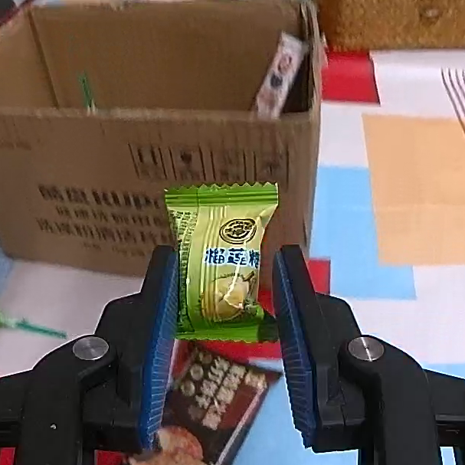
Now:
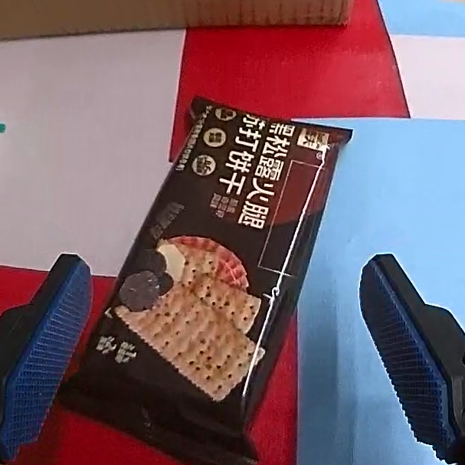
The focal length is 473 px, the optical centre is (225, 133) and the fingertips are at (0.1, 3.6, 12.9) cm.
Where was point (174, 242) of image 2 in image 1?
[166, 428]
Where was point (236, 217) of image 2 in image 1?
[201, 420]
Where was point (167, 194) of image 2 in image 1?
[165, 402]
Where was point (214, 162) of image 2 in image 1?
[194, 387]
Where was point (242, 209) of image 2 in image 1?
[205, 416]
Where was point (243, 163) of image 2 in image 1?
[211, 390]
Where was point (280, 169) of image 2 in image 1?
[232, 396]
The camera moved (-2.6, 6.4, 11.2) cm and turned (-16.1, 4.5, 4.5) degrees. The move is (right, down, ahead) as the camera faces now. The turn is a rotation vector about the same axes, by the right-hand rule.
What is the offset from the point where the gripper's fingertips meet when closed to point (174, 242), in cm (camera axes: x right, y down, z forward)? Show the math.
Match in image 1: (166, 428)
Lens distortion: too large to triangulate
Depth by eye ≈ 13.9 cm
Right of the camera = (x - centre x) × depth / focal length = (174 - 225) × 13.9 / 473 = -1.5 cm
Down from the camera = (y - centre y) × depth / focal length = (242 - 133) × 13.9 / 473 = 3.2 cm
From the fingertips = (right, down, depth) - fingertips = (-1.5, 3.2, 13.9) - (0.1, 3.6, 12.9) = (-1.6, -0.4, 1.0) cm
Would closing now pinch that exact spot? maybe
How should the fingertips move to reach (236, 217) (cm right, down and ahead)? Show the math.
Match in image 1: (201, 420)
Lens distortion: noticeable, but triangulation still works here
Without the rotation = (201, 420) rotated by (16.1, -4.5, -4.5) degrees = (184, 264)
Disparity in x = 184 - 236 = -52 px
Pixels from centre = 184 - 225 = -41 px
Depth = (focal length × move right - pixels from centre × move ahead) / disparity = (473 × (-2.6) - (-41) × 11.2) / (-52) = (-1229.8 - (-459.2)) / (-52) = -770.6 / (-52) = 14.8 cm
Right of the camera = (x - centre x) × depth / focal length = (236 - 225) × 14.8 / 473 = 0.3 cm
Down from the camera = (y - centre y) × depth / focal length = (217 - 133) × 14.8 / 473 = 2.6 cm
From the fingertips = (right, down, depth) - fingertips = (0.3, 2.6, 14.8) - (0.1, 3.6, 12.9) = (0.2, -1.0, 1.9) cm
Would closing now pinch that exact spot? no
